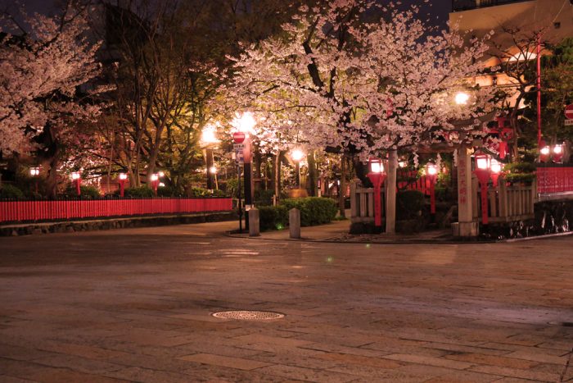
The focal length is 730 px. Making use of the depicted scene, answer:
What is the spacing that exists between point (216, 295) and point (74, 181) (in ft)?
135

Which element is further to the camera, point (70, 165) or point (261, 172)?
point (261, 172)

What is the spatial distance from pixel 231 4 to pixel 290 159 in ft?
58.1

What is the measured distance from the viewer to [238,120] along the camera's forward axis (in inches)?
1336

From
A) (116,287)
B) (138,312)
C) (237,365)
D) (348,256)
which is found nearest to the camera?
(237,365)

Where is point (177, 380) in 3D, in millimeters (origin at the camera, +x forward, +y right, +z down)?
(5934, -883, 1528)

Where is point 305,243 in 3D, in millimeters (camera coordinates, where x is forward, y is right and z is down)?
(24188, 634, 1699)

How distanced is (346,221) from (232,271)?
24418 millimetres

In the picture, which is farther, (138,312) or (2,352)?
(138,312)

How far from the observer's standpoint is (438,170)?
36.0 meters

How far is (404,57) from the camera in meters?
31.0

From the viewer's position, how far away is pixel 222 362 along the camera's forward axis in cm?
656

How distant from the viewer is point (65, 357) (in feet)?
22.1

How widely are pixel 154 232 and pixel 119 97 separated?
47.7ft

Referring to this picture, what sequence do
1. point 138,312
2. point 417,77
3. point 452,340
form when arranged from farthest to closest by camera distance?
point 417,77 → point 138,312 → point 452,340

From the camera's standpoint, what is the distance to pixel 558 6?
6244 centimetres

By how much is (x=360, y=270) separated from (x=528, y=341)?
736 cm

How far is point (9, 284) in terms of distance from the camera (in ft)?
41.0

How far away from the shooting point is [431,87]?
93.3 ft

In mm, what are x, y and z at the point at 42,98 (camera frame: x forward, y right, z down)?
(39312, -13036, -4952)

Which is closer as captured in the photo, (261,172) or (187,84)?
(187,84)

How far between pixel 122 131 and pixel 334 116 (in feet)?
73.6

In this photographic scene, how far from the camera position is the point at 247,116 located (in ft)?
93.7
